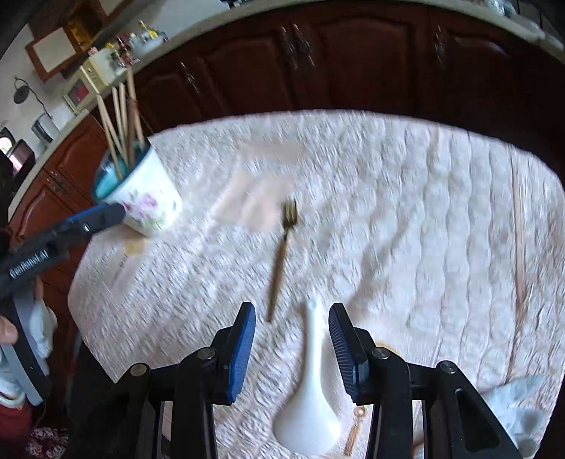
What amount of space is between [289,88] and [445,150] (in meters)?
0.630

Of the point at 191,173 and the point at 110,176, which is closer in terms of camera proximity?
the point at 110,176

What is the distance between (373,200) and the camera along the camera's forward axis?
0.243 m

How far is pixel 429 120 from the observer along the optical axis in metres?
0.596

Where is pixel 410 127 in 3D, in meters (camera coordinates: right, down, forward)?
(0.153, -0.127, 0.231)

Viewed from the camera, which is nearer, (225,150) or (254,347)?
(254,347)

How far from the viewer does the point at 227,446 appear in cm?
13.7

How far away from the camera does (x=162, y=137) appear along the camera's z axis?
43.0 centimetres

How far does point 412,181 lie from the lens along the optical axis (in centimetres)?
22.9

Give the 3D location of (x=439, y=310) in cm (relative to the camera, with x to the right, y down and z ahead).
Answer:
(13.8, 6.7, 15.9)

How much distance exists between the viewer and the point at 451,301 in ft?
0.522

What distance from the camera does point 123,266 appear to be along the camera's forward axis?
31.3 cm

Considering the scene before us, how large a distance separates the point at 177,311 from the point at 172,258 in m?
0.078

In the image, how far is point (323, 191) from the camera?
0.885ft

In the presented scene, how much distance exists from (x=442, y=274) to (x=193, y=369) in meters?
0.214

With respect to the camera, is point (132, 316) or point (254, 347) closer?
point (254, 347)

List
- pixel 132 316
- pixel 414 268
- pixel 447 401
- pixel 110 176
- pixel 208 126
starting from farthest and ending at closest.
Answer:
pixel 208 126, pixel 110 176, pixel 132 316, pixel 414 268, pixel 447 401

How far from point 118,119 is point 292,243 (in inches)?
12.58

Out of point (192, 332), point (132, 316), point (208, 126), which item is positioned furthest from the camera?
point (208, 126)

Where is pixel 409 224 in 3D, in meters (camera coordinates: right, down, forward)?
(0.132, -0.008, 0.216)

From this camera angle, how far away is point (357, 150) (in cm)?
26.0

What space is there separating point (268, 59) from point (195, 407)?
0.818 m

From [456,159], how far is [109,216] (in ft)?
1.134
